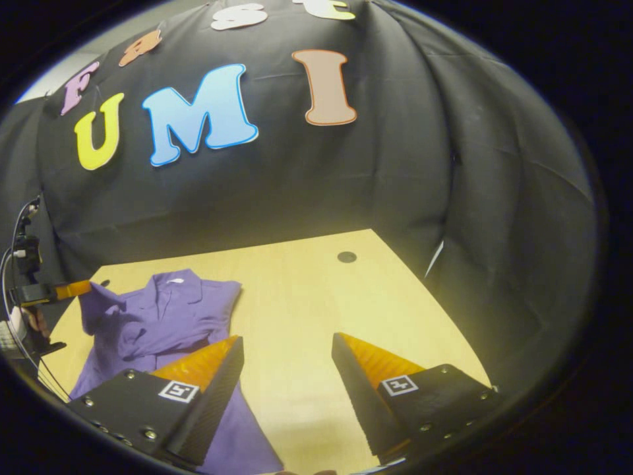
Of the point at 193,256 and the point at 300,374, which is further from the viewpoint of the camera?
the point at 193,256

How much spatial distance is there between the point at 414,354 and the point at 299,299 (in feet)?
0.919

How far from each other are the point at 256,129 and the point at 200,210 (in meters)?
0.325

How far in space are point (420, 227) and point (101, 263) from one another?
1312 mm

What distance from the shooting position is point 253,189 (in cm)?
57.9

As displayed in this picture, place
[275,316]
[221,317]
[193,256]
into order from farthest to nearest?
[193,256] > [275,316] > [221,317]

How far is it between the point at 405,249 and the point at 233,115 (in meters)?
0.728

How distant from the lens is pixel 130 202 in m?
0.502

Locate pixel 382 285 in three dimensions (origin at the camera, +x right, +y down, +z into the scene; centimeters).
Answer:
(16.1, 12.9, 48.1)

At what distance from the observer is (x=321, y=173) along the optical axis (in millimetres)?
604

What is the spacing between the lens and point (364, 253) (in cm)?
61.3

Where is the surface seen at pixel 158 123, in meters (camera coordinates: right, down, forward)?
(-0.447, -0.401, 0.408)

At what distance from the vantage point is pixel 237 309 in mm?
421

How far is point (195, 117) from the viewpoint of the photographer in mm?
426

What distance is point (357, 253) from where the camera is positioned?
61.1 cm

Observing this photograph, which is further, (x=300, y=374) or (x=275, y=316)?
(x=275, y=316)

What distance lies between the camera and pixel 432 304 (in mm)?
407
